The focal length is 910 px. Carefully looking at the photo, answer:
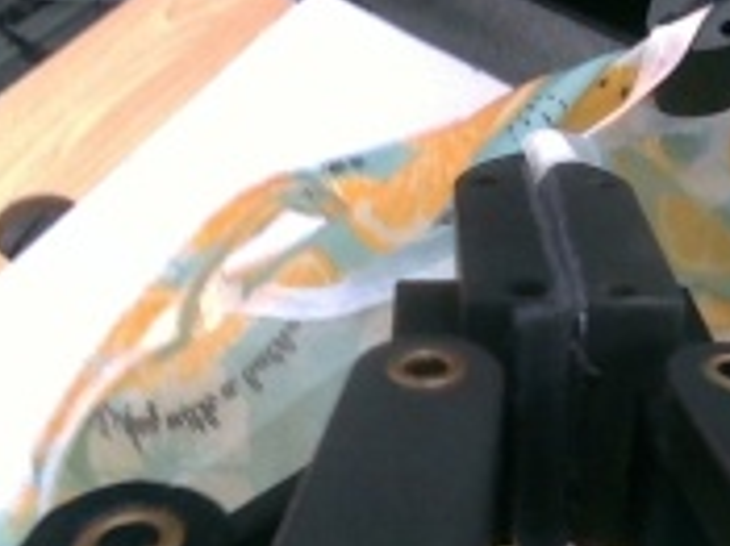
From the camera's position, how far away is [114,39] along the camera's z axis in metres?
0.60

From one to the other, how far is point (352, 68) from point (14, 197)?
8.40 inches

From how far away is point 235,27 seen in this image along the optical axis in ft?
2.05

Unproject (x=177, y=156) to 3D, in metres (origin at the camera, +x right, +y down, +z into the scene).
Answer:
(-0.103, -0.065, 0.528)

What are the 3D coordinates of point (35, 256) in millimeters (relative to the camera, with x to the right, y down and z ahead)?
(-161, -7, 469)

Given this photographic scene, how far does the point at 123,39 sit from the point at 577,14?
1.07m

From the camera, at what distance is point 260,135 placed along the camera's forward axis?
54.3cm

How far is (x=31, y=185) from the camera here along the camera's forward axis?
0.53m

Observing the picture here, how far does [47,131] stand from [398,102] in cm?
20.6

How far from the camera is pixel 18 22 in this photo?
1468 mm

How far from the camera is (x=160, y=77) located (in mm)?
589

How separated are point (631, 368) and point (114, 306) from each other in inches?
16.19

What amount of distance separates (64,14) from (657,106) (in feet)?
4.84

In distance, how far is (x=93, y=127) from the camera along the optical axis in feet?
1.83

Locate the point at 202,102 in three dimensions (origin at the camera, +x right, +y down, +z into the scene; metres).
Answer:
(-0.094, -0.100, 0.555)

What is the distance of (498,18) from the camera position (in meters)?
1.58

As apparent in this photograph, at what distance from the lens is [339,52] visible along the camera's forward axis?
0.59m
